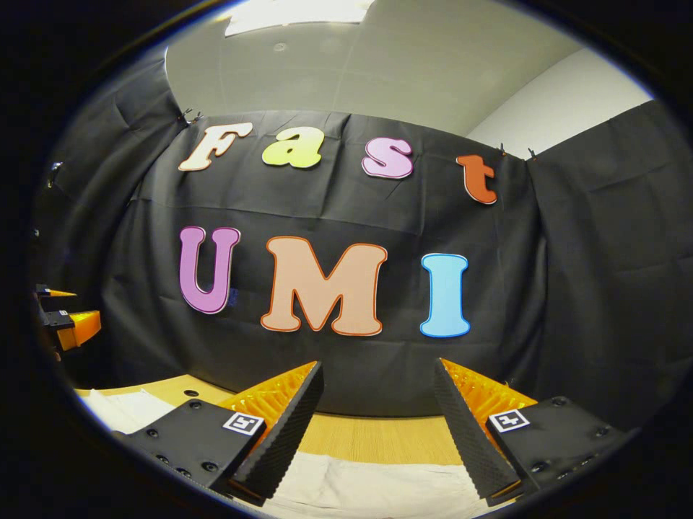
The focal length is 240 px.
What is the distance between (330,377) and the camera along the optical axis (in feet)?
2.037

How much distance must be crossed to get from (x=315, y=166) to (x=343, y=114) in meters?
0.327

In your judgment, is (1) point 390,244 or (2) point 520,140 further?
(2) point 520,140

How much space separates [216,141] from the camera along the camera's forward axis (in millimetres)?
715

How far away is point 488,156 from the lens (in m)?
0.832

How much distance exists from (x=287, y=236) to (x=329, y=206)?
0.166m

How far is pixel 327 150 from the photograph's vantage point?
0.743 m

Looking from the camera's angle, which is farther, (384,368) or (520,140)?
(520,140)

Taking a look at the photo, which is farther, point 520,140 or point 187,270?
point 520,140

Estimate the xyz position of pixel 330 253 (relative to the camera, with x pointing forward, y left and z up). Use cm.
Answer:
(67.5, 4.8, 2.0)

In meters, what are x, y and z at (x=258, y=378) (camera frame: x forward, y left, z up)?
(0.639, 0.309, -0.443)

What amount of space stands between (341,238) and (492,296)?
0.559 m

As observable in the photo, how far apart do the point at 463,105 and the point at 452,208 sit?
1519mm

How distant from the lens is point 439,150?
2.586 ft

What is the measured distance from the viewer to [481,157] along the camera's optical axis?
0.821 meters

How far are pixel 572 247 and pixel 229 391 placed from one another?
1.514m

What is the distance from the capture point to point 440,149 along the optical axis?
0.790 m

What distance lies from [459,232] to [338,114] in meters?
0.728

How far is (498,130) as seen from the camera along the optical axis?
1.245m

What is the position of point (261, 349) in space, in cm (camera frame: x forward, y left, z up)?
(65.5, 28.0, -31.9)

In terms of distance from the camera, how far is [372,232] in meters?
0.687
